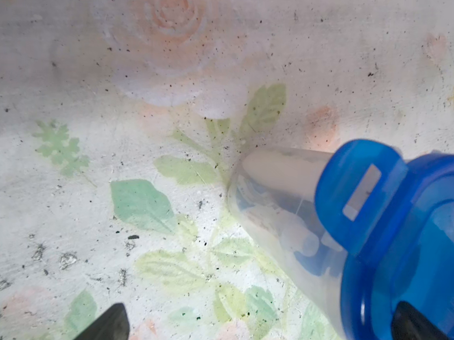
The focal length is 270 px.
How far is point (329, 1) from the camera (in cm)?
24.0
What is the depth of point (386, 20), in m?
0.272
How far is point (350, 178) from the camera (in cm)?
8.7
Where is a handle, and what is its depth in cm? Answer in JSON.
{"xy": [362, 153], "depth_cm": 8.7}
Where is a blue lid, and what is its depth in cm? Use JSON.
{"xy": [413, 217], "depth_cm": 9.5}
